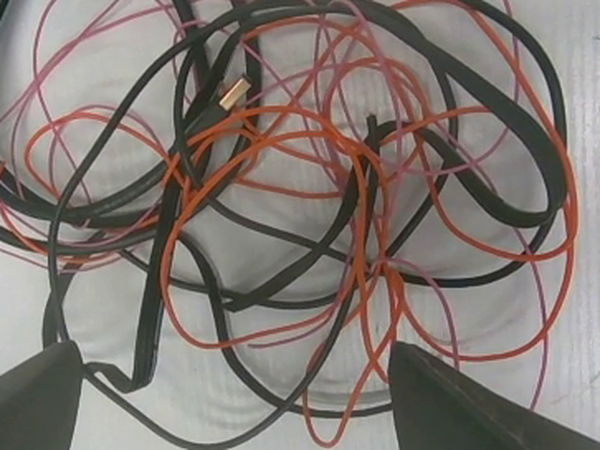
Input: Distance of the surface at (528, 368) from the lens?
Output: Approx. 23.7 centimetres.
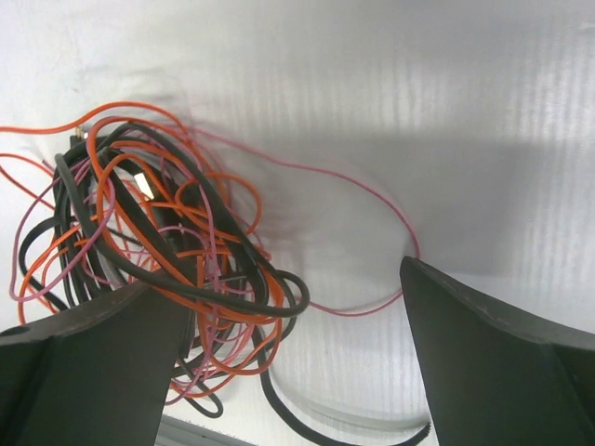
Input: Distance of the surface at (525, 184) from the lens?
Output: Approx. 12.5 centimetres.
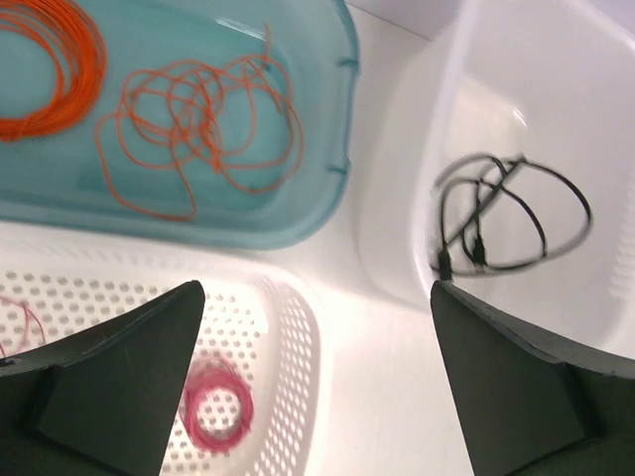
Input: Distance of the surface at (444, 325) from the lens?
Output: Approx. 13.6 centimetres.
